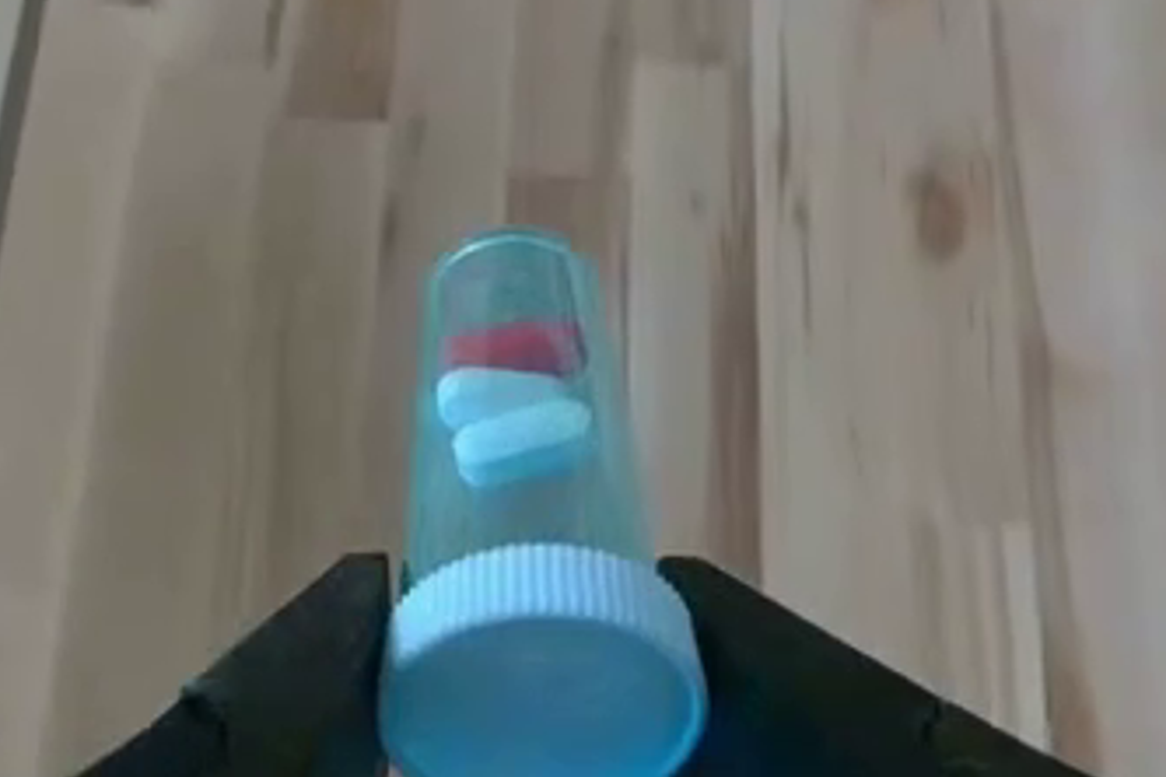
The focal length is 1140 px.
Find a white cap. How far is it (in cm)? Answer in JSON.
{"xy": [544, 705], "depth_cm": 8.7}
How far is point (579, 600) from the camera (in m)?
0.084
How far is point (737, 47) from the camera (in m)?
0.418
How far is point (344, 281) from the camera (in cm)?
39.3
